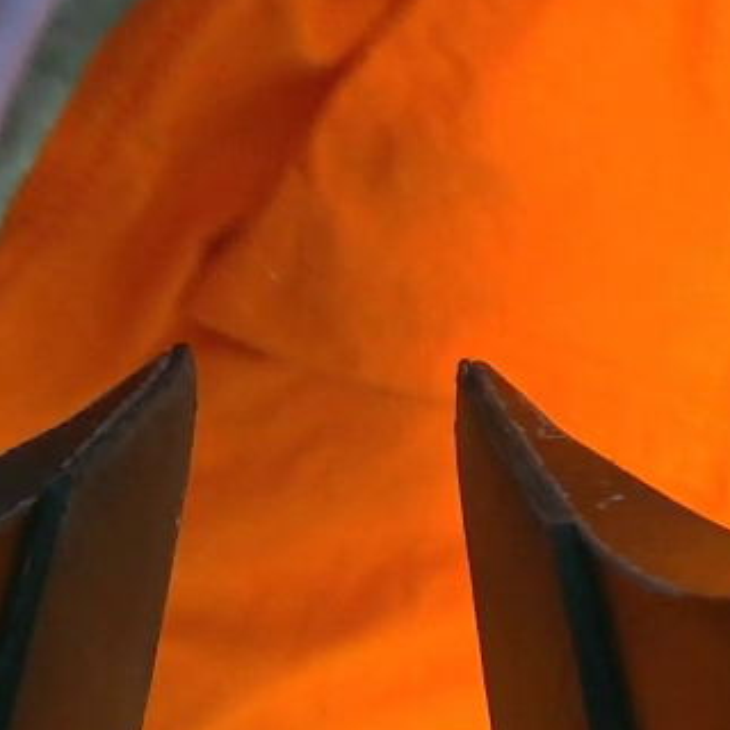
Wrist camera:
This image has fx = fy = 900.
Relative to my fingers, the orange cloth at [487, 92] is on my right.
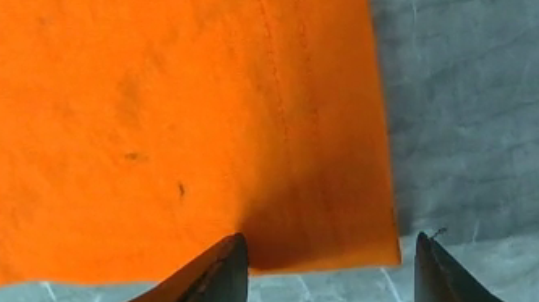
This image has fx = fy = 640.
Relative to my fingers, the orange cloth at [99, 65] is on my left.
